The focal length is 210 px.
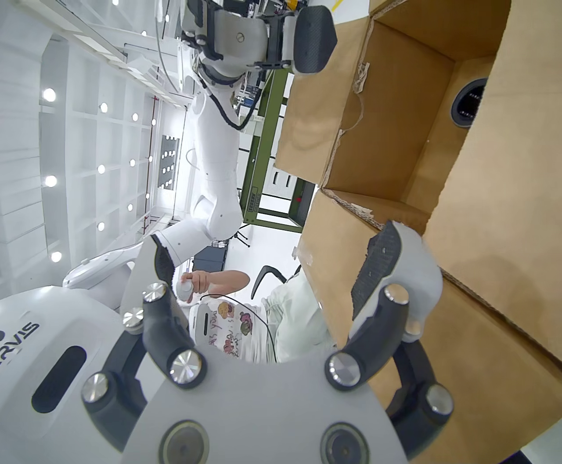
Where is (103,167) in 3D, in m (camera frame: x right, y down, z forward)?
(-4.153, -1.411, 4.986)

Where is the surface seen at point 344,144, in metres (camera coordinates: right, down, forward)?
(0.101, -0.115, 0.297)

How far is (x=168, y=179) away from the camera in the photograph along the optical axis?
672.4 cm

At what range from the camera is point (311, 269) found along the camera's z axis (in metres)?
0.302

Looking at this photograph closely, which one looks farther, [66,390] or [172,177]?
[172,177]

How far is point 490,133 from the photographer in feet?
0.377

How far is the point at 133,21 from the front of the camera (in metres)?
4.593

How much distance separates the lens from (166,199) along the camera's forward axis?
6.832 m

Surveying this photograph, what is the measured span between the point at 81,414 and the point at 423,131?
0.554 metres

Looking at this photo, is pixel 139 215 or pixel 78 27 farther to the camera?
pixel 139 215

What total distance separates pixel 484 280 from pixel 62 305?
15.98 inches

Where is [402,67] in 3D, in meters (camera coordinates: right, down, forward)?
(0.180, -0.219, 0.272)

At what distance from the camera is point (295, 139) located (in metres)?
0.363

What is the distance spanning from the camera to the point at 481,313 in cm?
10.6

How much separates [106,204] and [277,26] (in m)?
6.675

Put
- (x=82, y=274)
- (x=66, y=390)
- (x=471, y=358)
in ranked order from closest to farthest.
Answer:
(x=471, y=358), (x=66, y=390), (x=82, y=274)

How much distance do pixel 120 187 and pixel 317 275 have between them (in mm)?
7010

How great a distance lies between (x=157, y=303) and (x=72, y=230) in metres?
6.186

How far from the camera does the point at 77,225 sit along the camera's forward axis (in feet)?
14.933

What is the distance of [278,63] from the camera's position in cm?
21.5

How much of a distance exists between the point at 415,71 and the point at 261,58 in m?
0.228

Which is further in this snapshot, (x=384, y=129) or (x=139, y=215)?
(x=139, y=215)

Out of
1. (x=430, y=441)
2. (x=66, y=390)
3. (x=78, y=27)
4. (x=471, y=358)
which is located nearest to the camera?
(x=430, y=441)
